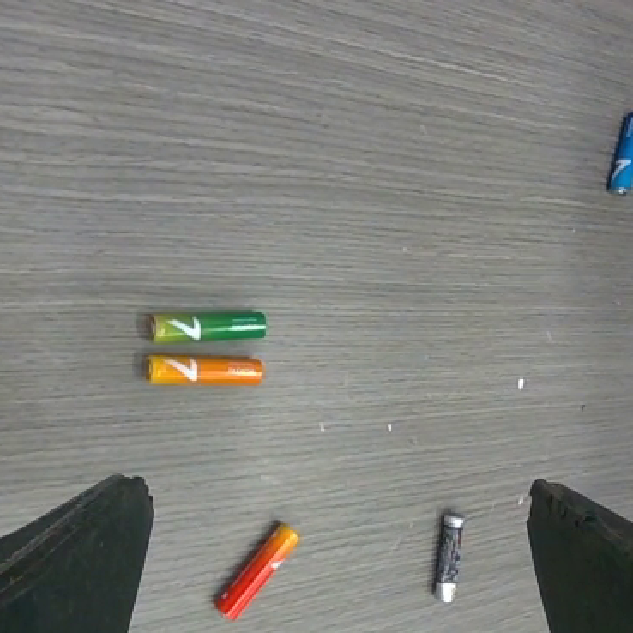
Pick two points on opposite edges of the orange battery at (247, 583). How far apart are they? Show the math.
Physical span ~ 4.3 cm
Endpoints: (223, 614), (292, 529)
Apparent span = sqrt((292 - 223)**2 + (614 - 529)**2) = 109 px
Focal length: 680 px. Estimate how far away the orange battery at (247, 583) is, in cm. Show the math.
Depth = focal length * physical span / apparent span = 680 * 4.3 / 109 = 26.8 cm
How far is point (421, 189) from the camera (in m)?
0.293
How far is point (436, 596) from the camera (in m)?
0.326
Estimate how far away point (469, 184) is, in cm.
30.5
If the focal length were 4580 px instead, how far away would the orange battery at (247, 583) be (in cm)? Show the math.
Depth = focal length * physical span / apparent span = 4580 * 4.3 / 109 = 180.7 cm
